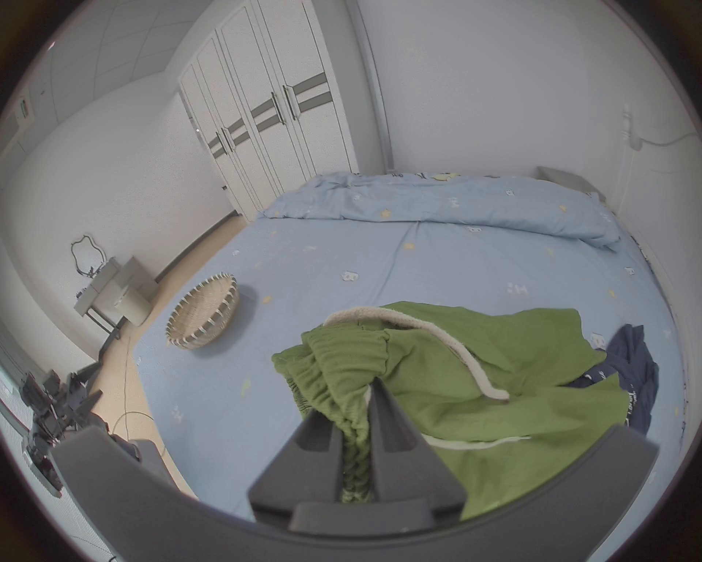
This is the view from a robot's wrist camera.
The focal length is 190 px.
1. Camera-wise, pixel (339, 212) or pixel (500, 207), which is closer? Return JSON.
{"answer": "pixel (500, 207)"}
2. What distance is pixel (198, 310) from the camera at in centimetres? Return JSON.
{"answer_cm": 53.8}
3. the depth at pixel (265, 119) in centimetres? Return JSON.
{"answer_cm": 101.9}
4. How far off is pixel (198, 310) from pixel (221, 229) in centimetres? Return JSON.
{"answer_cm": 300.2}
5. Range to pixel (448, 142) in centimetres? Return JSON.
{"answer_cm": 109.9}
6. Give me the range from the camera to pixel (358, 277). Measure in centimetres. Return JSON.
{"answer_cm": 48.8}
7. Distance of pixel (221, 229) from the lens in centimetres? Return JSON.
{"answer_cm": 280.1}
